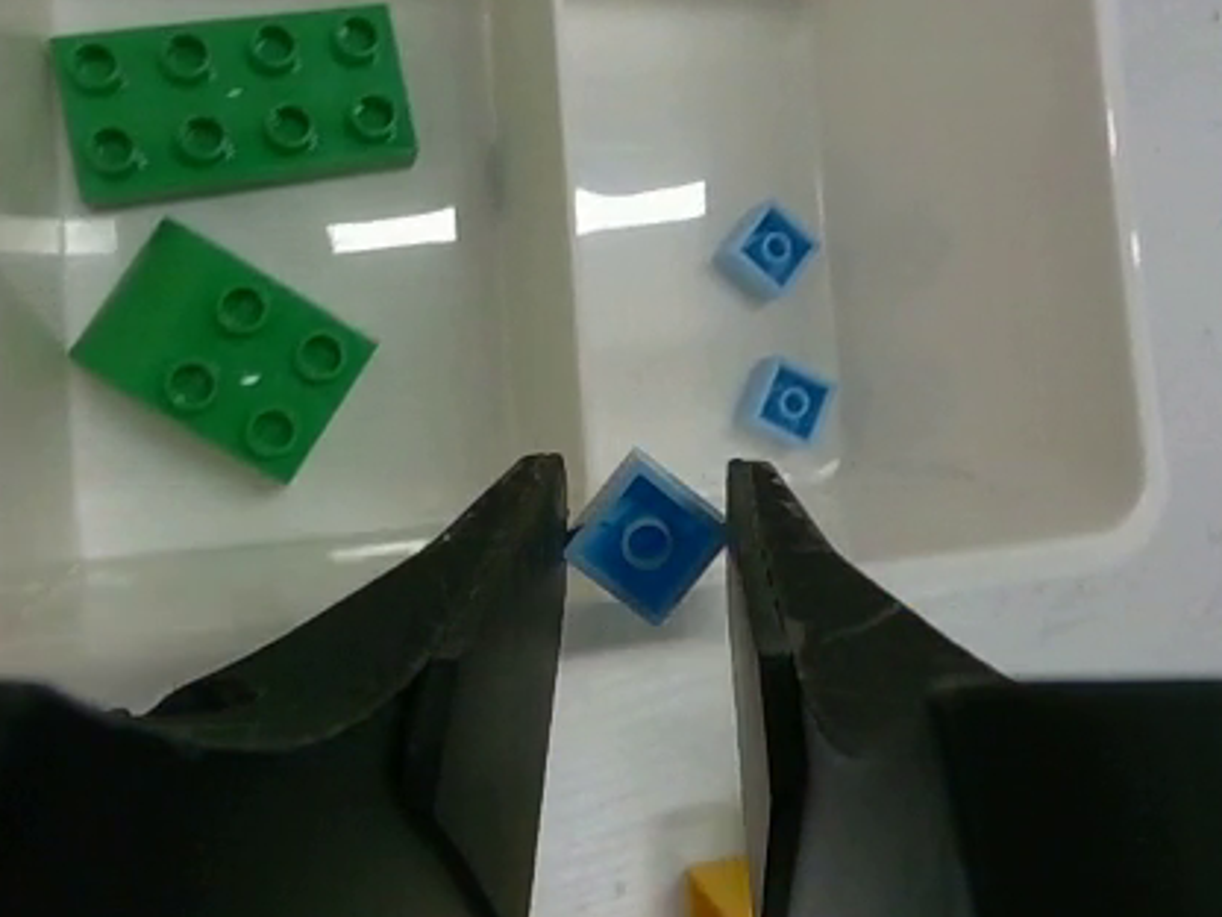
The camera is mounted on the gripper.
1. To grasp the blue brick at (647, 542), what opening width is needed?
17 millimetres
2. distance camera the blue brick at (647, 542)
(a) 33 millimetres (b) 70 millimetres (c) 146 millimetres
c
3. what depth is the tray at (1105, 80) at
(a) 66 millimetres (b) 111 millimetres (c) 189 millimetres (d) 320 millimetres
c
